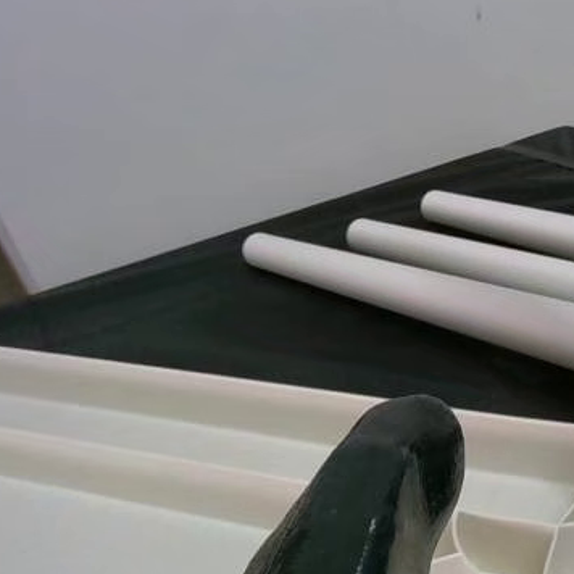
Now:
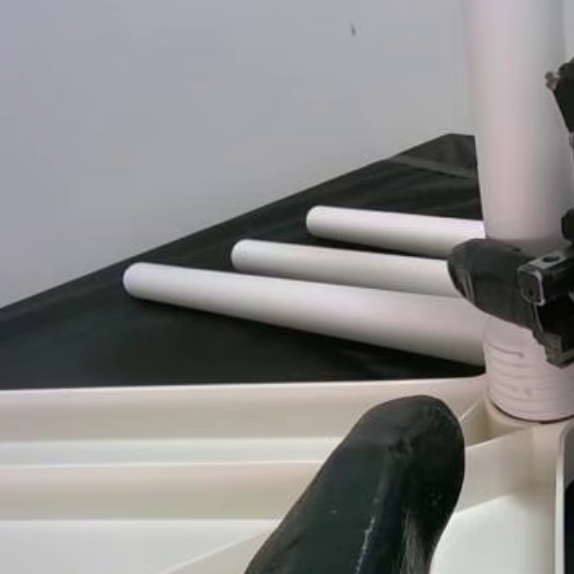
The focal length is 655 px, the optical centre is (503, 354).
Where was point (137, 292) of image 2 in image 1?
[257, 263]
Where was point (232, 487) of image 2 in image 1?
hidden
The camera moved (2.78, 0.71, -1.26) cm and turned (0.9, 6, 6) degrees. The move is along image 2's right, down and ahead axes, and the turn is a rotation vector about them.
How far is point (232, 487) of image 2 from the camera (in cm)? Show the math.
In image 1: hidden, so can't triangulate
Depth by eye ≈ 26.9 cm
